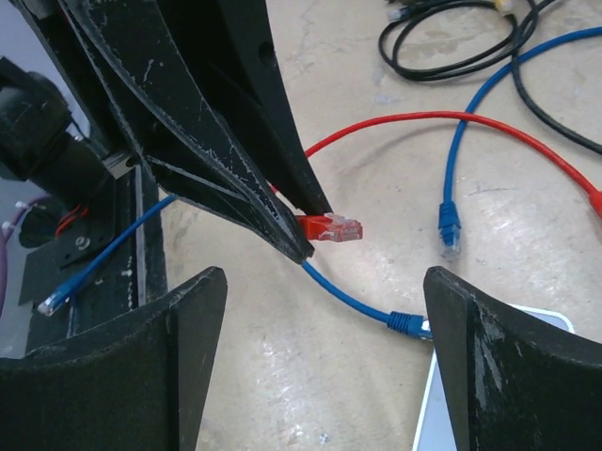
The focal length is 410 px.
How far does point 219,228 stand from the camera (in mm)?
380

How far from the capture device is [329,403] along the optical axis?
0.26 m

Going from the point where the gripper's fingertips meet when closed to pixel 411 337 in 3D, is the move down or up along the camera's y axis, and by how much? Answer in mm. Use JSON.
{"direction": "down", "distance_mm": 45}

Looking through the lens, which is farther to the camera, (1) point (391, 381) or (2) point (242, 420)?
(2) point (242, 420)

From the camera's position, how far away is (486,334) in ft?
0.29

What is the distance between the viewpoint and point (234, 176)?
15.3 cm

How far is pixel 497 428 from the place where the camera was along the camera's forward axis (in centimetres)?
8.1

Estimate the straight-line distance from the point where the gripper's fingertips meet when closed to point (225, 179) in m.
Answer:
0.06

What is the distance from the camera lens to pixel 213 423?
28.4 centimetres

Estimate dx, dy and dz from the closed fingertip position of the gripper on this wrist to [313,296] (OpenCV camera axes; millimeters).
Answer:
(1, 25, 157)

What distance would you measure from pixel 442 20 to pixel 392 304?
31.4 centimetres

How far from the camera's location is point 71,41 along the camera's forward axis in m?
0.15

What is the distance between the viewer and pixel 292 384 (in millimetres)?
276

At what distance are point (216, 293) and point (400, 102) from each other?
299 millimetres

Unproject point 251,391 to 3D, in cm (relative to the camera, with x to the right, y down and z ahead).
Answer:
(-3.4, 11.6, 28.5)

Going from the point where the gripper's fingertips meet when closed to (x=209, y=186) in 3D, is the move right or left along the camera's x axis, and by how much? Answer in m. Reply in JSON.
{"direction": "left", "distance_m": 0.048}

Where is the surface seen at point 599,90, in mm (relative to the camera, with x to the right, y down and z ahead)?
(232, -105, 300)

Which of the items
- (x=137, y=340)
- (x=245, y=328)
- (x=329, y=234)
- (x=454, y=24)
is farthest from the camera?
(x=454, y=24)

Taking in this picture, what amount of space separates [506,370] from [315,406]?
8.15 inches

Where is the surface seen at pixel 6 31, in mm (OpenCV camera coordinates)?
(-412, -272, 600)

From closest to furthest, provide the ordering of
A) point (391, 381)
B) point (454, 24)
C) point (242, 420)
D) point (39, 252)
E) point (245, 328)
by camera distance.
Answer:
point (391, 381), point (242, 420), point (245, 328), point (454, 24), point (39, 252)

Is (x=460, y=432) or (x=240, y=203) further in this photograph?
(x=240, y=203)

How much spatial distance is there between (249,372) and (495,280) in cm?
18.1

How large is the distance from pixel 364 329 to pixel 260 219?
14.2 cm

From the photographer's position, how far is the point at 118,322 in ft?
0.33

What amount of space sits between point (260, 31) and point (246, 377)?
23.0 cm

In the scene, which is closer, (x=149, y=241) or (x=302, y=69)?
(x=149, y=241)
